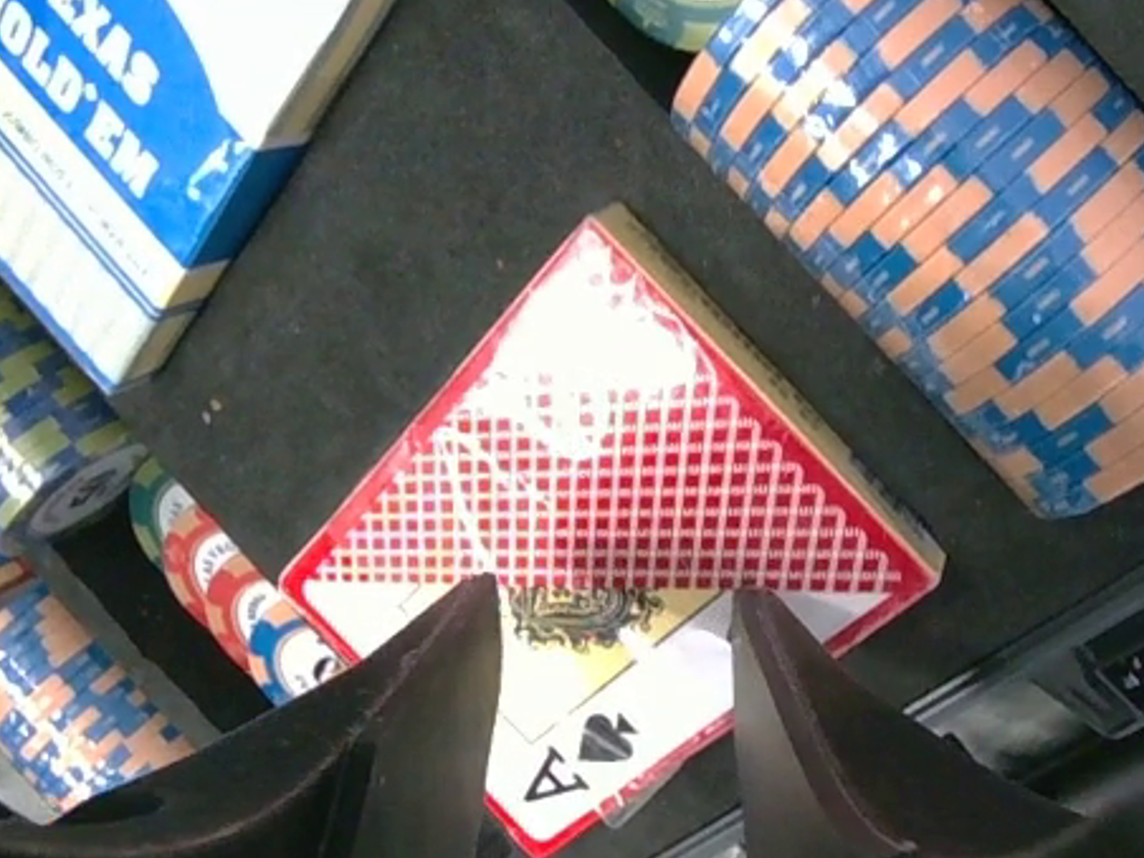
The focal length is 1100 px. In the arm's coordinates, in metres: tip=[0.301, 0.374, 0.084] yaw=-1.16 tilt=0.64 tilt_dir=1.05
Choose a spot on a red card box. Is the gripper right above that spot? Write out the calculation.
Red card box: at (626, 461)
Going straight down, the gripper lands at: (640, 578)
Offset right in the image ≈ -0.002 m
Offset up in the image ≈ 0.017 m
Image right, in the arm's axes = (cos(yaw), sin(yaw)) = (cos(-1.16), sin(-1.16)) = (0.399, -0.917)
Image up, in the arm's axes = (-sin(yaw), cos(yaw)) = (0.917, 0.399)
Move = offset right · image right + offset up · image up = -0.002 · (0.399, -0.917) + 0.017 · (0.917, 0.399) = (0.015, 0.009) m
Target = tip + move = (0.301, 0.374) + (0.015, 0.009) = (0.316, 0.383) m
Length of the move = √(0.015² + 0.009²) = 0.017 m
Lined up (within 0.02 m)? 0.017 < 0.02, so yes
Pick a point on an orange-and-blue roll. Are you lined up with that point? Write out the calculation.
Orange-and-blue roll: at (1006, 221)
Going straight down, the gripper lands at: (640, 578)
Offset right in the image ≈ 0.045 m
Offset up in the image ≈ 0.053 m
Image right, in the arm's axes = (cos(yaw), sin(yaw)) = (cos(-1.16), sin(-1.16)) = (0.399, -0.917)
Image up, in the arm's axes = (-sin(yaw), cos(yaw)) = (0.917, 0.399)
Move = offset right · image right + offset up · image up = 0.045 · (0.399, -0.917) + 0.053 · (0.917, 0.399) = (0.067, -0.020) m
Target = tip + move = (0.301, 0.374) + (0.067, -0.020) = (0.368, 0.354) m
Length of the move = √(0.067² + (-0.020)²) = 0.070 m
Lined up (within 0.02 m)? 0.070 ≥ 0.02, so no
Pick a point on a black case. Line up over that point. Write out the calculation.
Black case: at (499, 145)
Going straight down, the gripper lands at: (640, 578)
Offset right in the image ≈ -0.024 m
Offset up in the image ≈ 0.058 m
Image right, in the arm's axes = (cos(yaw), sin(yaw)) = (cos(-1.16), sin(-1.16)) = (0.399, -0.917)
Image up, in the arm's axes = (-sin(yaw), cos(yaw)) = (0.917, 0.399)
Move = offset right · image right + offset up · image up = -0.024 · (0.399, -0.917) + 0.058 · (0.917, 0.399) = (0.044, 0.045) m
Target = tip + move = (0.301, 0.374) + (0.044, 0.045) = (0.345, 0.419) m
Length of the move = √(0.044² + 0.045²) = 0.063 m
Lined up already (within 0.02 m)? 0.063 ≥ 0.02, so no
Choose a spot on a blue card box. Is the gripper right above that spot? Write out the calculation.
Blue card box: at (132, 69)
Going straight down, the gripper lands at: (640, 578)
Offset right in the image ≈ -0.079 m
Offset up in the image ≈ 0.068 m
Image right, in the arm's axes = (cos(yaw), sin(yaw)) = (cos(-1.16), sin(-1.16)) = (0.399, -0.917)
Image up, in the arm's axes = (-sin(yaw), cos(yaw)) = (0.917, 0.399)
Move = offset right · image right + offset up · image up = -0.079 · (0.399, -0.917) + 0.068 · (0.917, 0.399) = (0.031, 0.100) m
Target = tip + move = (0.301, 0.374) + (0.031, 0.100) = (0.332, 0.474) m
Length of the move = √(0.031² + 0.100²) = 0.105 m
Lined up (within 0.02 m)? 0.105 ≥ 0.02, so no
